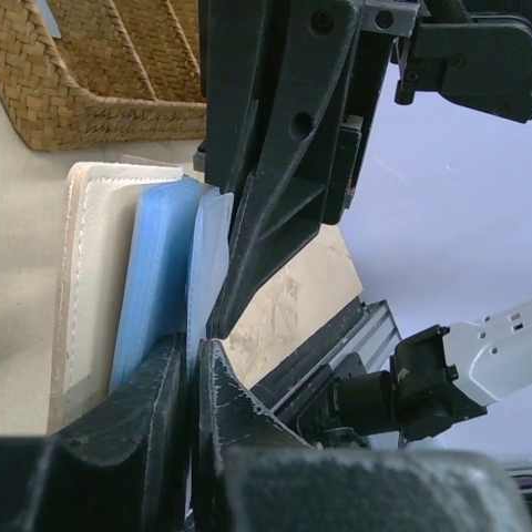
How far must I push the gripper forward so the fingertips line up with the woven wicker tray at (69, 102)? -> 7.6 inches in the pointing direction.
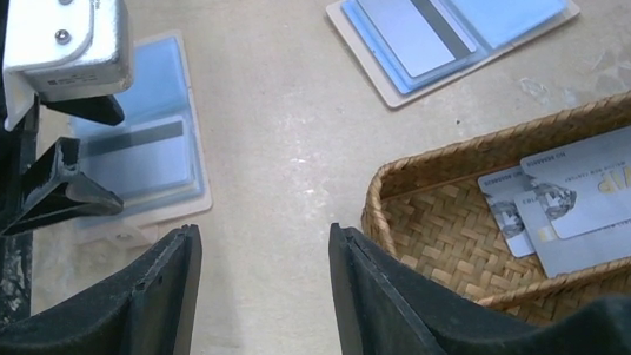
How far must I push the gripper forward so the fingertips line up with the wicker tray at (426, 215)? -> 4.8 inches in the pointing direction.
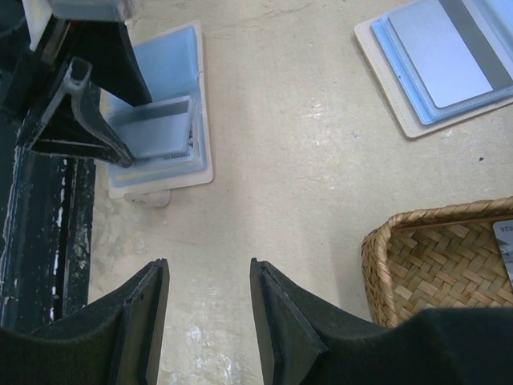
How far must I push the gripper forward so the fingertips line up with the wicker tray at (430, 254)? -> 2.2 inches in the pointing direction.
